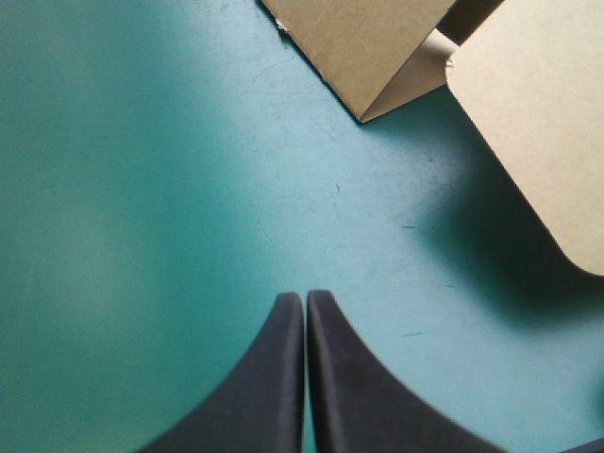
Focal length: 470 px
The spot at (x=529, y=351) sits 23.5 cm from the camera.
The distance between the lens and the spot at (x=193, y=416) is 6.8 cm.
The depth of the spot at (x=194, y=356) is 24.8 cm.
The estimated depth of the spot at (x=196, y=337) from the camera is 25.3 cm.
Comparing the spot at (x=183, y=84) with the spot at (x=385, y=421), the object at greater depth is the spot at (x=183, y=84).
